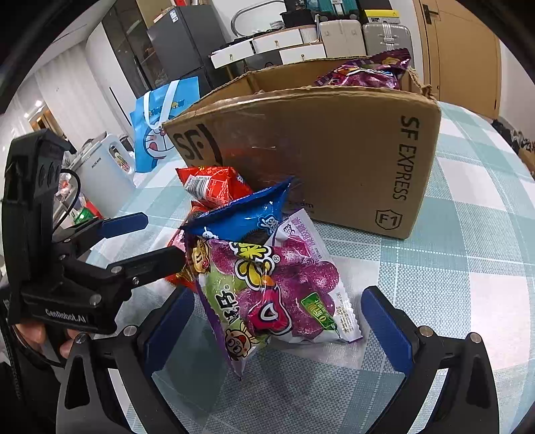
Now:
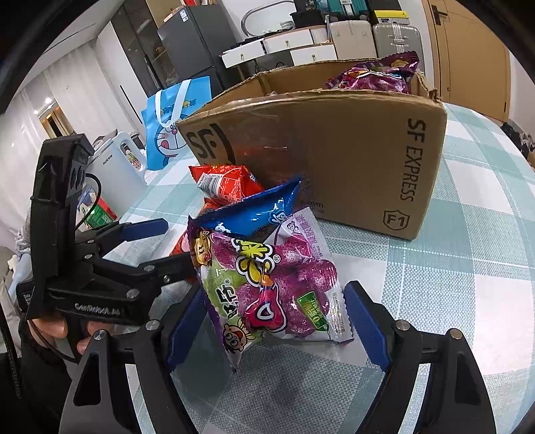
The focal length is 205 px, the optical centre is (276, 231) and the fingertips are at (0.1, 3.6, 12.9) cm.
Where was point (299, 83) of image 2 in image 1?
[288, 81]
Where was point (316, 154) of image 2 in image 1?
[307, 154]
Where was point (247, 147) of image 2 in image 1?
[235, 148]
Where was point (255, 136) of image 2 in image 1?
[243, 136]
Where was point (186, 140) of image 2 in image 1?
[173, 141]
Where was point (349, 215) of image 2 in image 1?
[339, 215]
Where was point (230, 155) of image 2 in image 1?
[217, 156]
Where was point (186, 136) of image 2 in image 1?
[173, 137]
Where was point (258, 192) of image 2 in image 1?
[247, 194]
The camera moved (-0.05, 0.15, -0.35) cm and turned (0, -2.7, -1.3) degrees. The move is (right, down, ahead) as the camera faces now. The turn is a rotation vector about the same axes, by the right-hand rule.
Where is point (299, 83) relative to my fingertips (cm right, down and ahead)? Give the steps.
Same point in image 1: (288, 81)
Lens distortion: too large to triangulate
Estimated depth ≈ 20.8 cm
Right of the camera ≈ 2.9 cm
Down from the camera ≈ -18.8 cm
Offset = (right, down, depth) − fingertips = (2.9, -18.8, 20.8) − (0.1, 3.6, 12.9) = (2.8, -22.4, 7.9) cm
Is that point where the fingertips would close? no
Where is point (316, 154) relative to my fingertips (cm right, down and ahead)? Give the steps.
Same point in image 1: (307, 154)
Lens distortion: small
With the camera's turn undone = (307, 154) rotated by (0, 2.7, 1.3) degrees = (319, 154)
Parallax in x = 319 − 316 = 3 px, too small to triangulate
Estimated depth ≈ 11.4 cm
Right of the camera ≈ 2.3 cm
Down from the camera ≈ -4.6 cm
Offset = (right, down, depth) − fingertips = (2.3, -4.6, 11.4) − (0.1, 3.6, 12.9) = (2.2, -8.2, -1.5) cm
Is that point where the fingertips would close? no
